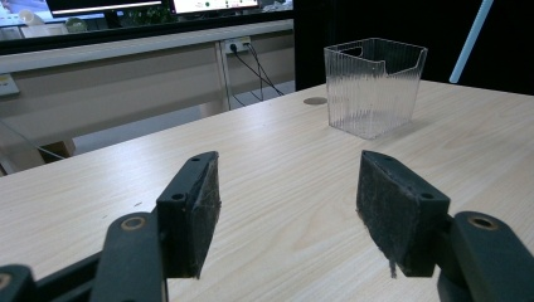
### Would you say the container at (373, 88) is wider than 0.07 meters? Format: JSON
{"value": true}

